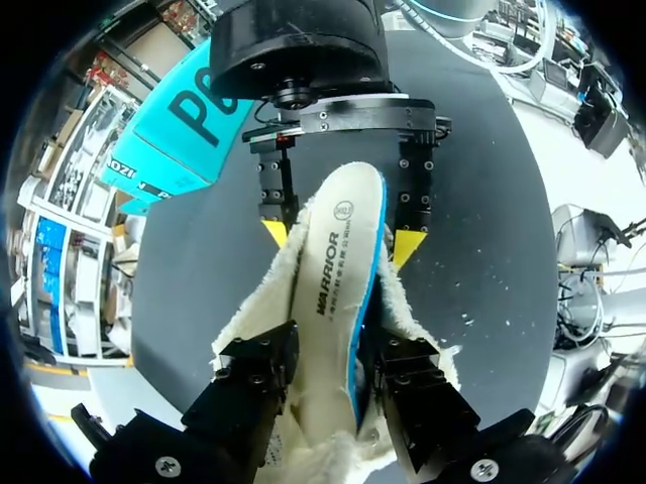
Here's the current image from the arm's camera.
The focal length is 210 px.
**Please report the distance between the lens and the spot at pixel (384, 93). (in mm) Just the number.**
88

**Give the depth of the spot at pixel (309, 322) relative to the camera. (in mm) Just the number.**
119

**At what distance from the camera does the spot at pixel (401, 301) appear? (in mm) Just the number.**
107

